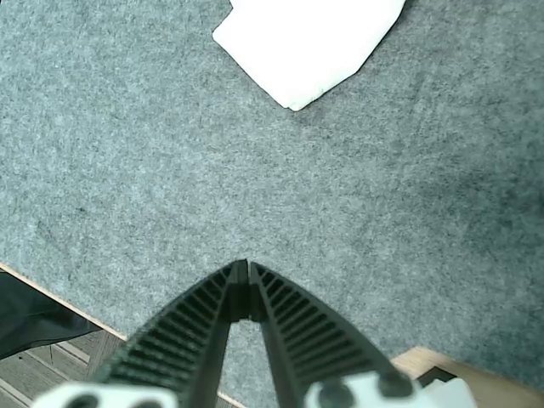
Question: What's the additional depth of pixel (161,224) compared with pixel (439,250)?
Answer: About 62 mm.

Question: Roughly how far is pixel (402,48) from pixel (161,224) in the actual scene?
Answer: About 208 mm.

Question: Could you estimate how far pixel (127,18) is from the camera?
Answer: About 307 mm.

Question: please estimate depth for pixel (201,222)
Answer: About 283 mm.

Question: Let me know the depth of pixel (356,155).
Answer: About 249 mm.

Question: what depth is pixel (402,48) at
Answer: About 242 mm.

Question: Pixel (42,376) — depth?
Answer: About 1101 mm.

